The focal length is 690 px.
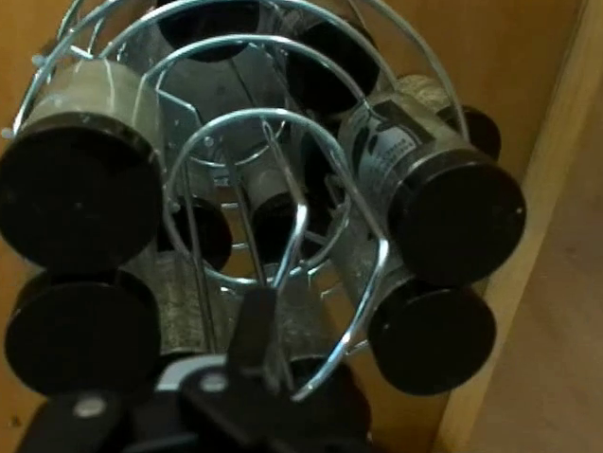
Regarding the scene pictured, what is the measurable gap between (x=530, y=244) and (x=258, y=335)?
0.383m

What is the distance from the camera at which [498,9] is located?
1.413 feet

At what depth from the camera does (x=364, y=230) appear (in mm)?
250

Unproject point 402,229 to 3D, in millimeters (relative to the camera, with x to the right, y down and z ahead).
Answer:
(32, 1, 215)

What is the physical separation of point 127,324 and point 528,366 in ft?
1.120

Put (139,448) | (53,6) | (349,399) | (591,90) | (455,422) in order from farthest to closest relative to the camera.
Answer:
(455,422), (591,90), (53,6), (349,399), (139,448)

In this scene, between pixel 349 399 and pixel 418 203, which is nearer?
pixel 418 203

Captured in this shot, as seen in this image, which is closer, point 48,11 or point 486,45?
point 48,11

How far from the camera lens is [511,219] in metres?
0.219

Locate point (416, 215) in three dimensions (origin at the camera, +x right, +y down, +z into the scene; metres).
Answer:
(0.036, -0.003, 0.213)

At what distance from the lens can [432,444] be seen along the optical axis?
594mm

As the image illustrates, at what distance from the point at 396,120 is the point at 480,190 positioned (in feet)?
0.163

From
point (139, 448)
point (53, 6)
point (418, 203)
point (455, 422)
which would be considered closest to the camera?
point (139, 448)

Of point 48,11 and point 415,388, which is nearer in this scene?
point 415,388

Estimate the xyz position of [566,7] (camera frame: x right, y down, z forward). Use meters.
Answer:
(0.171, -0.141, 0.438)

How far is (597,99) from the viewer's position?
0.423m

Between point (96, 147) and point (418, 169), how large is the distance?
96 millimetres

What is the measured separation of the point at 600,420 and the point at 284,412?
35.5cm

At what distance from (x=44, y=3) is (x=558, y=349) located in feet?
1.208

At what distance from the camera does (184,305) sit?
0.800 feet

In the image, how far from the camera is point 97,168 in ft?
0.592

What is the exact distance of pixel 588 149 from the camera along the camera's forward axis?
1.406 ft

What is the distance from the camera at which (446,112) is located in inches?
10.65
